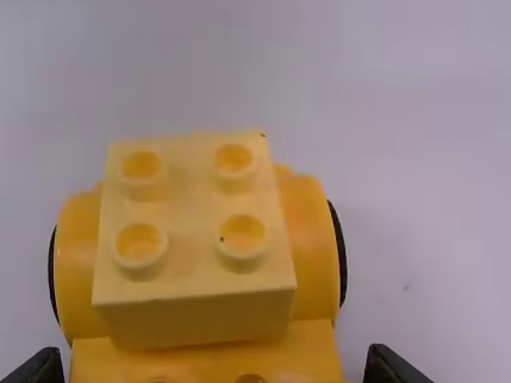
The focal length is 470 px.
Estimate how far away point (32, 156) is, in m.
0.15
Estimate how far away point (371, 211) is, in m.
0.13
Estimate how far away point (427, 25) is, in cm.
17.7
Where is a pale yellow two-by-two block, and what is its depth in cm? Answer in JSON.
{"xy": [193, 223], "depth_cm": 8.3}
